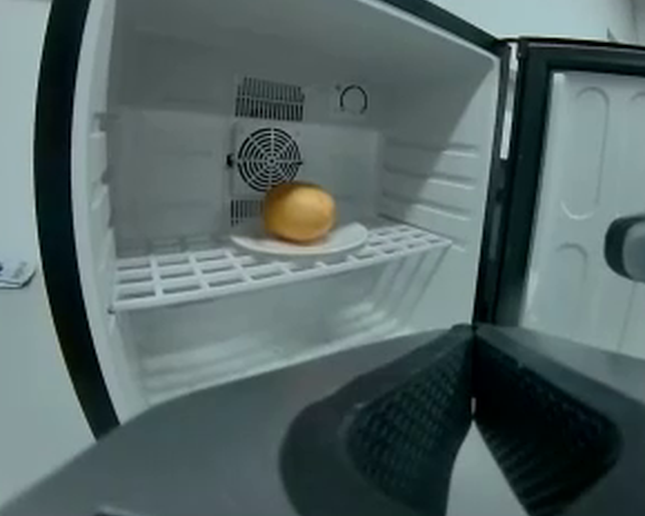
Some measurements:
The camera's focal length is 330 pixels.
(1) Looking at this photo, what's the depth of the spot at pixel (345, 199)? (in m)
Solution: 0.509m
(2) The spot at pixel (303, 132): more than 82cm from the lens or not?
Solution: no
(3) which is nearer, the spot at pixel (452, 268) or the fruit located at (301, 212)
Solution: the fruit located at (301, 212)
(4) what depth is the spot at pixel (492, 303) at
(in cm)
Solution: 37.8cm
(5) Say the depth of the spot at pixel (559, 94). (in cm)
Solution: 25.2cm
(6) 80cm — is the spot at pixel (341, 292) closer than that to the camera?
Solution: yes
